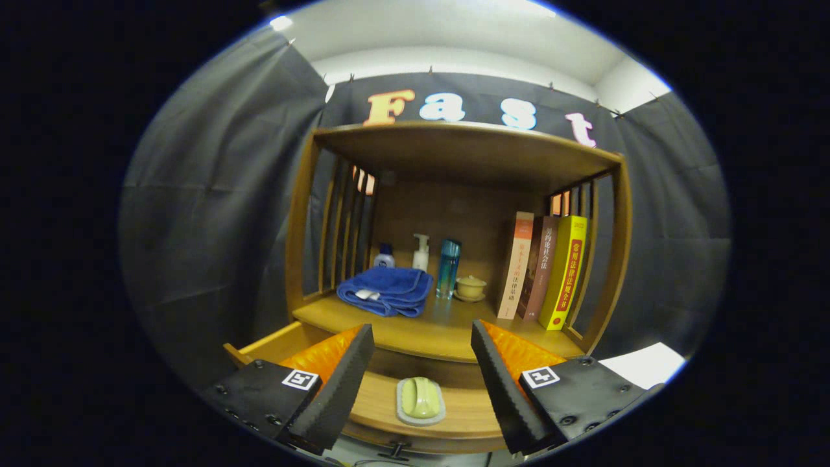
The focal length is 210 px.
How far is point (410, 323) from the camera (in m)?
0.40
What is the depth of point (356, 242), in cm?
59.8
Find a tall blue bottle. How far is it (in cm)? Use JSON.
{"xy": [450, 248], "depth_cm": 57.9}
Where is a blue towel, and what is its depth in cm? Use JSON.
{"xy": [402, 284], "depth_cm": 46.1}
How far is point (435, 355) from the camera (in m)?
0.29
